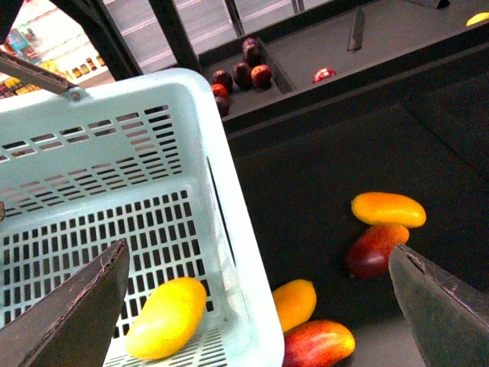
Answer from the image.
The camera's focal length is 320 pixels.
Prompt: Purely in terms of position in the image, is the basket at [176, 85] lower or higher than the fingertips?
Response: higher

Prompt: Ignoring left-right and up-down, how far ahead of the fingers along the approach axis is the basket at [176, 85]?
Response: 24.3 cm

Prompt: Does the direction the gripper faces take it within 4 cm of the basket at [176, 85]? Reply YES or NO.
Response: NO

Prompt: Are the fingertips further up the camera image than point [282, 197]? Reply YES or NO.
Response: NO

